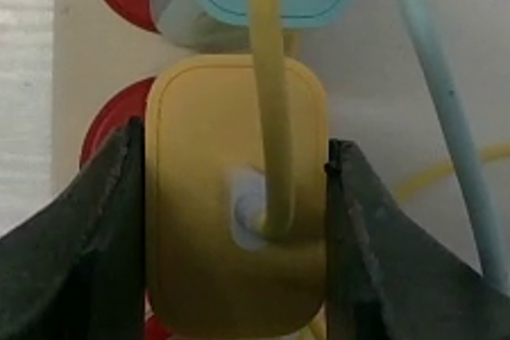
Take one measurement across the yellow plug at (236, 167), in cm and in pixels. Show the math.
Real size: about 4.1 cm
Edges: (236, 55), (236, 338)
Apparent size = 338 - 55 = 283 px
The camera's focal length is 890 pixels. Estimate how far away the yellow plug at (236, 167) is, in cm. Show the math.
Depth = focal length * real size / apparent size = 890 * 4.1 / 283 = 12.9 cm
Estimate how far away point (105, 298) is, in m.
0.083
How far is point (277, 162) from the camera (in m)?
0.125
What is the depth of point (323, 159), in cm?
13.2
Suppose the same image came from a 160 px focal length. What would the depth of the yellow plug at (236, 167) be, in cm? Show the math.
Depth = focal length * real size / apparent size = 160 * 4.1 / 283 = 2.3 cm
